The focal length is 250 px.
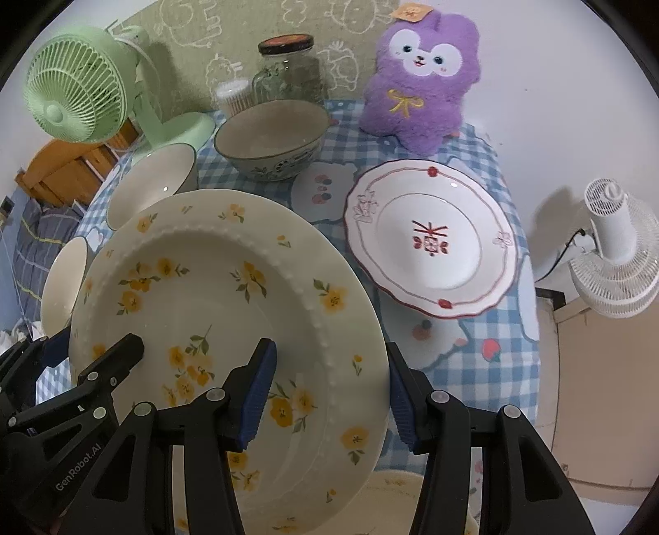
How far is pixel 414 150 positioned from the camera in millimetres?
291

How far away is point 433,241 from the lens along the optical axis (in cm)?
23.7

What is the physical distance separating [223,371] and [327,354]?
66 mm

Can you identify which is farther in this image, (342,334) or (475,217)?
(475,217)

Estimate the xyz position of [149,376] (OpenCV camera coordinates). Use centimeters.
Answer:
(-11.4, 6.0, 12.4)

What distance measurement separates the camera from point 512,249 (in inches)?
7.97

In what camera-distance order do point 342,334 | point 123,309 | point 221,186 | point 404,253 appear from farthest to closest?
point 221,186 > point 404,253 > point 123,309 > point 342,334

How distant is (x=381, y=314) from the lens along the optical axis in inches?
8.53

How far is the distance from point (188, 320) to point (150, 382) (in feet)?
0.17

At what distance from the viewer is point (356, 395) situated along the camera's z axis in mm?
96

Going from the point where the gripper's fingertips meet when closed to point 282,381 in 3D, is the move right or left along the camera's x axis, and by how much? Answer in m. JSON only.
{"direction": "left", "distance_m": 0.023}

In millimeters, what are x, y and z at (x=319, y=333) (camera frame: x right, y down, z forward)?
(-3, 21, 104)

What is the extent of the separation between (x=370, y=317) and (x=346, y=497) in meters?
0.08

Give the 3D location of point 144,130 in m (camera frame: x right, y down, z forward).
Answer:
(-0.302, -0.252, 0.280)

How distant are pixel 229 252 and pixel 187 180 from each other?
0.469ft

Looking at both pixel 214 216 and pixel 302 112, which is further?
pixel 302 112

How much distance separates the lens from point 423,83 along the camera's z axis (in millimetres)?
211

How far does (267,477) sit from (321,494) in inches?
1.27

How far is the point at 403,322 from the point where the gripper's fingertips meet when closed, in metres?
0.11

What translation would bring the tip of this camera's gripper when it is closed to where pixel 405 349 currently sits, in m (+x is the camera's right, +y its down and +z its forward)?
(0.065, 0.020, 0.075)

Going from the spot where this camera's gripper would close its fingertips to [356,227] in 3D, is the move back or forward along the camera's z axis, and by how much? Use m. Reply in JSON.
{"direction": "forward", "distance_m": 0.086}

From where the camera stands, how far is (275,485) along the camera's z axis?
9.2cm

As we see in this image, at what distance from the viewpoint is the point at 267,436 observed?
0.11 m

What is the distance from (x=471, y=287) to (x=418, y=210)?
9.9 cm

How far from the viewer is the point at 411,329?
0.21 m

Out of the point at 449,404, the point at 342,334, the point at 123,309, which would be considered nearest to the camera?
the point at 449,404

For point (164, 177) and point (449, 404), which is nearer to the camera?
point (449, 404)
